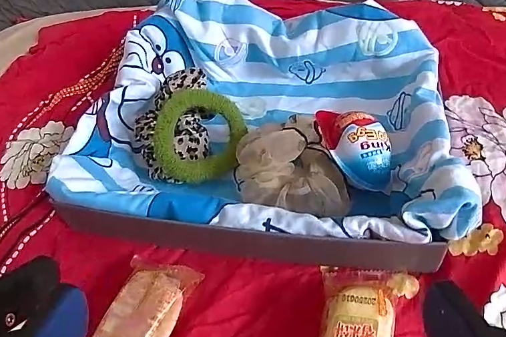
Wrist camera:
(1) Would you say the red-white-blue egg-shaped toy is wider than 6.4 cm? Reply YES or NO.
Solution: NO
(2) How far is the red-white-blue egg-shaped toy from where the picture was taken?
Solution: Approx. 28.5 cm
